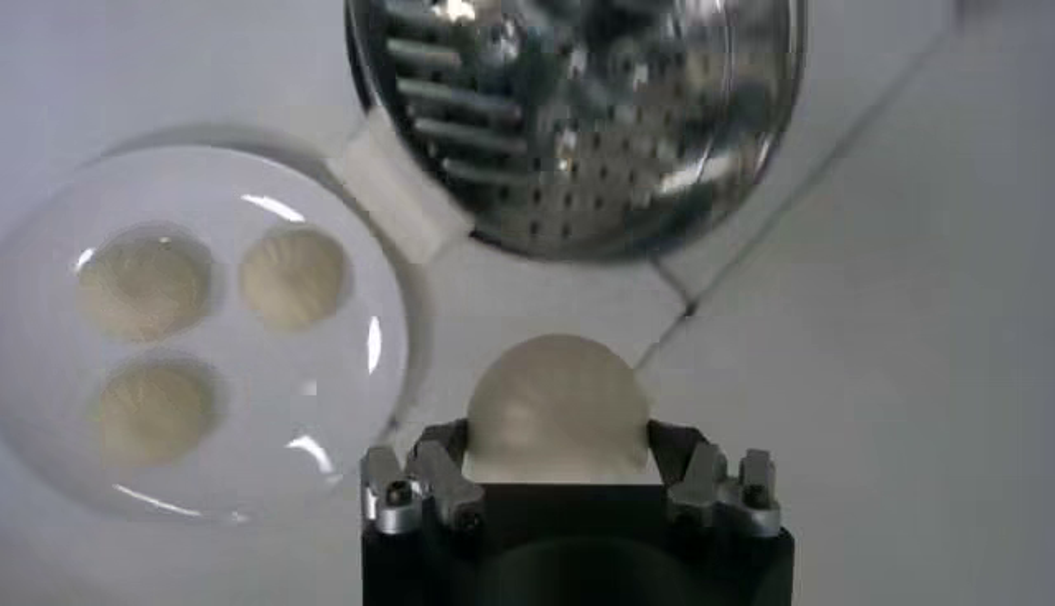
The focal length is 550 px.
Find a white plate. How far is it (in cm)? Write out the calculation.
Location: (309, 384)
Endpoints: (204, 149), (204, 519)
Apparent size = 519 - 149 = 370 px
Real size ≈ 31.2 cm
Distance = focal length · real size / apparent size = 550 · 31.2 / 370 = 46.4 cm
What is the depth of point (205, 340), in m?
0.457
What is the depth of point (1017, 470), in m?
0.844
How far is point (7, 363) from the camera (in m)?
0.405
